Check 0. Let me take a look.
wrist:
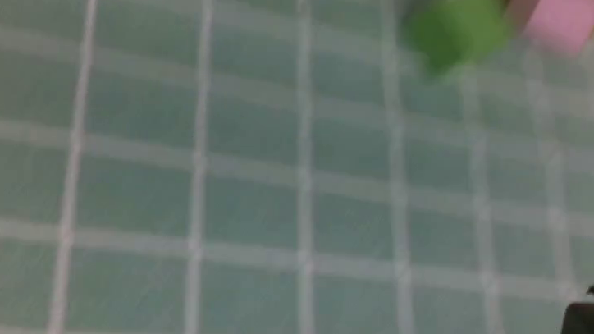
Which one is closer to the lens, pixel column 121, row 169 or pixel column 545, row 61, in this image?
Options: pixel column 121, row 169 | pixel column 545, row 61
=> pixel column 121, row 169
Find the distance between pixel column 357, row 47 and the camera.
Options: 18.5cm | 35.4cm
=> 35.4cm
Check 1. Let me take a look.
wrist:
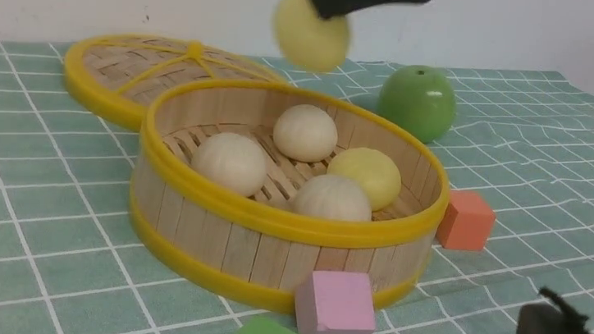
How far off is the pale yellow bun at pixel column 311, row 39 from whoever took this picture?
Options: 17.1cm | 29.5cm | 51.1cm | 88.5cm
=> 51.1cm
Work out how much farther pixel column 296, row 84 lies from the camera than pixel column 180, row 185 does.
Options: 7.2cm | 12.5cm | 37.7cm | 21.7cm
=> 37.7cm
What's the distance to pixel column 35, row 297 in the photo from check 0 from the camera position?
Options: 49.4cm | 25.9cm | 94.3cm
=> 25.9cm
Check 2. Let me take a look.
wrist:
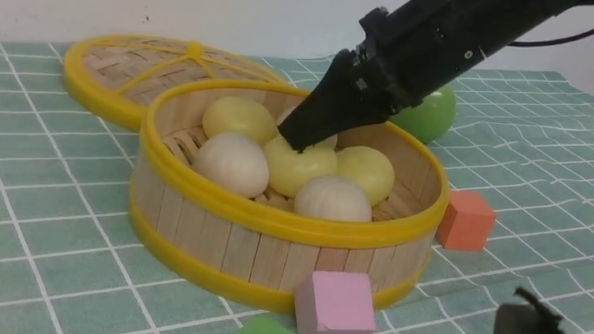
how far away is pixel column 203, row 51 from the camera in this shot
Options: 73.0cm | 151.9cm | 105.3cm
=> 73.0cm
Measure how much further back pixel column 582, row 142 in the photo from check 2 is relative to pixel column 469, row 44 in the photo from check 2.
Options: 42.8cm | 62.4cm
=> 42.8cm
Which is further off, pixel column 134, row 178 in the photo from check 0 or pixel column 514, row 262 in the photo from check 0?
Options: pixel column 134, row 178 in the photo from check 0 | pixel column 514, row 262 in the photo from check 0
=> pixel column 514, row 262 in the photo from check 0
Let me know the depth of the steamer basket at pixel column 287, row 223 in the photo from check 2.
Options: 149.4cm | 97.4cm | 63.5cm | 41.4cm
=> 41.4cm
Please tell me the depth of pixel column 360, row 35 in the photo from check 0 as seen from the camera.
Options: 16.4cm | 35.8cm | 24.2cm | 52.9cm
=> 35.8cm
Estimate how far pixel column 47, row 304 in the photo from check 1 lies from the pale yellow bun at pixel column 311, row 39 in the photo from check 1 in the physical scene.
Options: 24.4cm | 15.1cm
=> 24.4cm
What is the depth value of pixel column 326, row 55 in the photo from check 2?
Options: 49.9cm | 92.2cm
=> 92.2cm
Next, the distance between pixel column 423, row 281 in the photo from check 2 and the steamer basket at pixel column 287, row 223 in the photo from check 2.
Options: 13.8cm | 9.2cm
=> 13.8cm
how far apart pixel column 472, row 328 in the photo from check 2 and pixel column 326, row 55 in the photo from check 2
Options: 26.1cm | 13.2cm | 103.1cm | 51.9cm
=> 51.9cm
